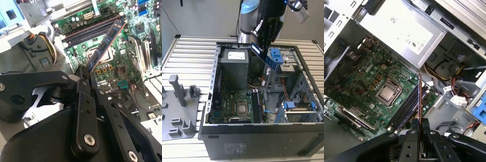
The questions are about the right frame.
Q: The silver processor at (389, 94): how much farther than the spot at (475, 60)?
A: 11 cm
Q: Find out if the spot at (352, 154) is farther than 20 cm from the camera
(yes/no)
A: No
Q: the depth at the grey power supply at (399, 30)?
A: 23 cm
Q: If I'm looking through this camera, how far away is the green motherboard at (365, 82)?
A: 38 cm
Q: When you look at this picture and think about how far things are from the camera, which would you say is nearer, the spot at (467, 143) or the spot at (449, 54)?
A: The spot at (467, 143)
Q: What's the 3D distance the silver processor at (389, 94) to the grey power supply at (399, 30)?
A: 19 cm
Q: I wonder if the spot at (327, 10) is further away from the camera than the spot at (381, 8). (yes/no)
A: Yes
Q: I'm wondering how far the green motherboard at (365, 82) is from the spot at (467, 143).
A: 33 cm
